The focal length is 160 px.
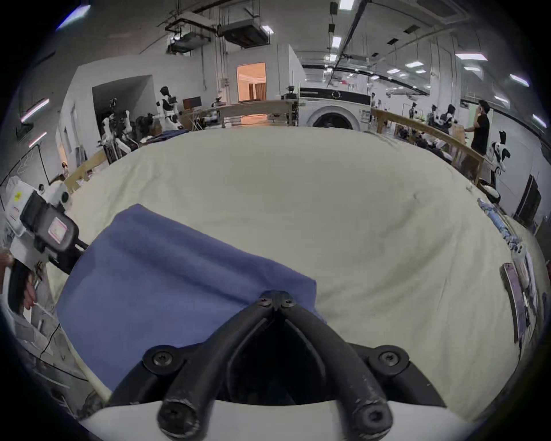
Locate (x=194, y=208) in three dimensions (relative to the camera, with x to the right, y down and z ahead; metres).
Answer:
(-0.118, -0.018, 0.219)

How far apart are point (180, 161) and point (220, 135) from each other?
1.174 feet

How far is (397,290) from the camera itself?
0.12 metres

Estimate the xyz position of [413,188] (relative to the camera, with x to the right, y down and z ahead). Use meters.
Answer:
(0.288, -0.067, 0.258)

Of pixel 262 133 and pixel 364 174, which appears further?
pixel 262 133

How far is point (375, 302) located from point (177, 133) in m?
1.28

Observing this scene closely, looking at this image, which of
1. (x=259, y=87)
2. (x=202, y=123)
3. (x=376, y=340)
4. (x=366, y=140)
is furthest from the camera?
(x=259, y=87)

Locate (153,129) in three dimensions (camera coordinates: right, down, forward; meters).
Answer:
(-3.441, -2.569, 3.273)

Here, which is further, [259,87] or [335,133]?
[259,87]

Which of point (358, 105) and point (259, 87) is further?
point (259, 87)

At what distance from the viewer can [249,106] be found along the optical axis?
1259mm

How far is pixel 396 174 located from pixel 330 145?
226mm

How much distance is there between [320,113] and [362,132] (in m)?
0.56

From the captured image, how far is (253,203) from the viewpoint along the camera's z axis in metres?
0.22

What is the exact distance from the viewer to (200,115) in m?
3.73

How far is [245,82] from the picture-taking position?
4.92 m

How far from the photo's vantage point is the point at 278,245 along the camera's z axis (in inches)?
6.47

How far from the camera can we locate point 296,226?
7.29 inches

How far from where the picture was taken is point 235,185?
0.868ft

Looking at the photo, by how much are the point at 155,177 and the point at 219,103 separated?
3.82 m

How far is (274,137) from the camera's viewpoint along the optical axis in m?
0.54

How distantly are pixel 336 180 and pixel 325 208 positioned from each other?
0.299ft

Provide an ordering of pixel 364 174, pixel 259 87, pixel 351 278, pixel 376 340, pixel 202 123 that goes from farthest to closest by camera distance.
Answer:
pixel 259 87, pixel 202 123, pixel 364 174, pixel 351 278, pixel 376 340
